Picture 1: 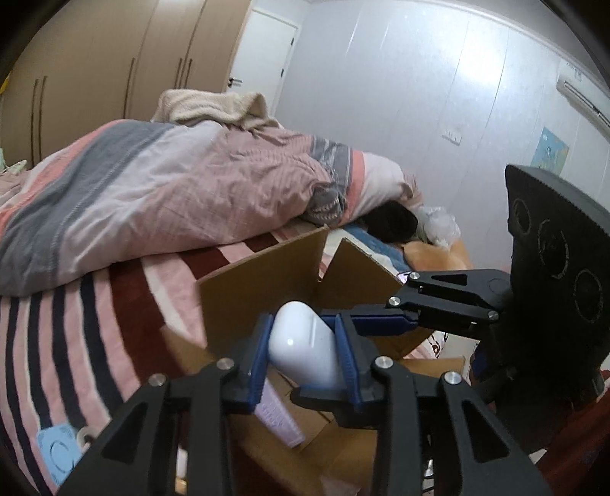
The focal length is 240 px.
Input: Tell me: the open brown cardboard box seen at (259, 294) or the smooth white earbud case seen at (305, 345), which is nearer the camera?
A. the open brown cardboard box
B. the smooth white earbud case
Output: B. the smooth white earbud case
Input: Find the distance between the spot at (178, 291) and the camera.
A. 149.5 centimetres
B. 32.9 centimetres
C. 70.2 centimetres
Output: B. 32.9 centimetres
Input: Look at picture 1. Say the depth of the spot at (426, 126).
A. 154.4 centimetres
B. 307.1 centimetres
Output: A. 154.4 centimetres
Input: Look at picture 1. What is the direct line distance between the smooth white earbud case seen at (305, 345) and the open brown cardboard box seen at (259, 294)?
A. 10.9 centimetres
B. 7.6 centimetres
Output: A. 10.9 centimetres
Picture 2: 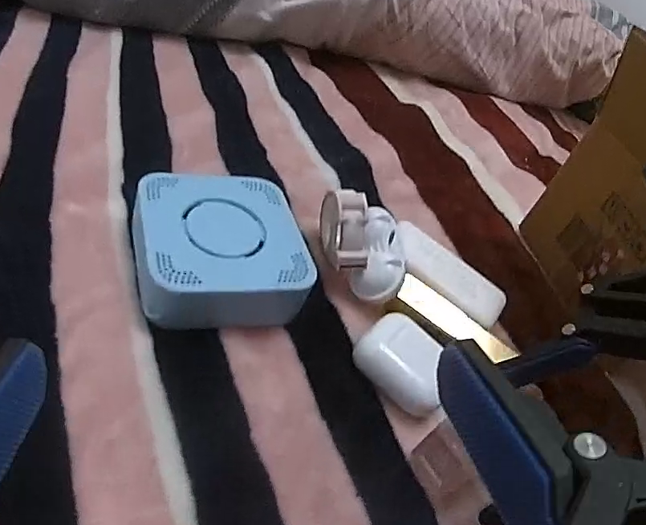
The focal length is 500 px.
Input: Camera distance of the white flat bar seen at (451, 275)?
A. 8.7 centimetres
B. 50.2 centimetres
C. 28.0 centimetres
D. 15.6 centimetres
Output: C. 28.0 centimetres
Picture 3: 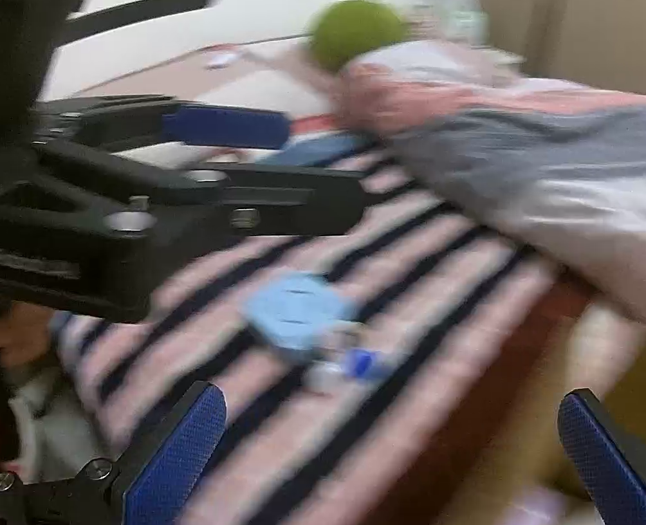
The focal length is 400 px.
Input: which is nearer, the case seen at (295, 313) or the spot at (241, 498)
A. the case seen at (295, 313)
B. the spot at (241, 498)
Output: B. the spot at (241, 498)
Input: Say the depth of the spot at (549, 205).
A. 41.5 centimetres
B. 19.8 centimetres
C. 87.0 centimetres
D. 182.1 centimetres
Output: A. 41.5 centimetres
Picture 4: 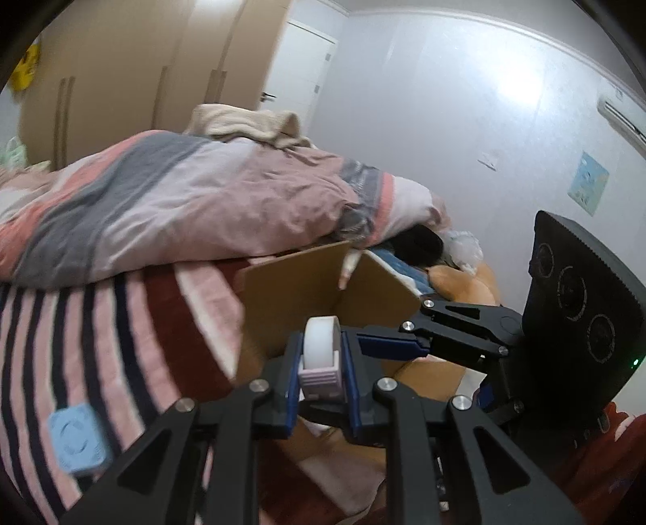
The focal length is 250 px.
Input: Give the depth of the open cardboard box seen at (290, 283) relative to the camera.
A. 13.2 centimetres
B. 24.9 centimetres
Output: B. 24.9 centimetres
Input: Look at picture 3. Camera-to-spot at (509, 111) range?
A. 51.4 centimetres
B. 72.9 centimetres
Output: A. 51.4 centimetres
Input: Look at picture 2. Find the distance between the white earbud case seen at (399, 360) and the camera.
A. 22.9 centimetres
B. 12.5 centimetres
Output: A. 22.9 centimetres
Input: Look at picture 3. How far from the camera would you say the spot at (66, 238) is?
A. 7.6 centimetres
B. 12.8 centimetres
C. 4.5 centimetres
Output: A. 7.6 centimetres
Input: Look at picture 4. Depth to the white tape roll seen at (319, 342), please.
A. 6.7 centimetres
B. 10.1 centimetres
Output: B. 10.1 centimetres
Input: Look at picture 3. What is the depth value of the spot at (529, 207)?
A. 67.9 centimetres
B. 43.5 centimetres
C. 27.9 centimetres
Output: B. 43.5 centimetres
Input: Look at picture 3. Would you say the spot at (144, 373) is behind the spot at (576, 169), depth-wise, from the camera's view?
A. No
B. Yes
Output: A. No
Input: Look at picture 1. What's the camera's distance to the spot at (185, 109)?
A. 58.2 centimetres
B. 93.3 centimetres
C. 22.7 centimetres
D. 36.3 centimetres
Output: A. 58.2 centimetres
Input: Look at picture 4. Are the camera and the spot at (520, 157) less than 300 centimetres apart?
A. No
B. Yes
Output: B. Yes
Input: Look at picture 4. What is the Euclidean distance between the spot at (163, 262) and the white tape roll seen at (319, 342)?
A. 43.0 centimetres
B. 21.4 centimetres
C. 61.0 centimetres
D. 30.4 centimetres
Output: A. 43.0 centimetres
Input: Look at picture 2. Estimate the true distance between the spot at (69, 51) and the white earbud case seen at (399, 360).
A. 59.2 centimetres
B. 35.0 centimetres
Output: B. 35.0 centimetres
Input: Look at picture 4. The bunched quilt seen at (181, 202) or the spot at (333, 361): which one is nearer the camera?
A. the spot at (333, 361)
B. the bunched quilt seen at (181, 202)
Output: A. the spot at (333, 361)
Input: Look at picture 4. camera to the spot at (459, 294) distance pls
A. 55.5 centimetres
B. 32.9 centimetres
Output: A. 55.5 centimetres
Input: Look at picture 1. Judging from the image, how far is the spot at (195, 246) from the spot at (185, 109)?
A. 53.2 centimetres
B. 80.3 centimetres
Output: A. 53.2 centimetres
